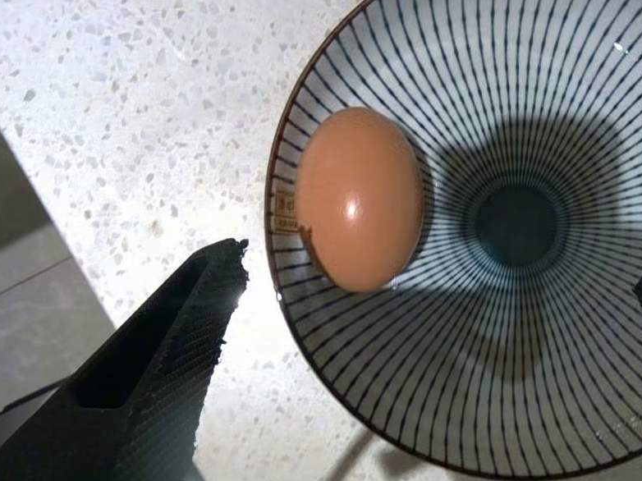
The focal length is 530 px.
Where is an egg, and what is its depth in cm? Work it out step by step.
Pixel: (359, 198)
Edge pixels: (358, 107), (358, 293)
Size in pixels = 293 - 107 = 186 px
Physical size ≈ 5.4 cm
Depth = focal length × physical size / size in pixels = 530 × 5.4 / 186 = 15.4 cm
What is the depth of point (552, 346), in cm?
20.5
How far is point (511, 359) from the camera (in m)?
0.205
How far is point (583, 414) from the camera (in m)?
0.195
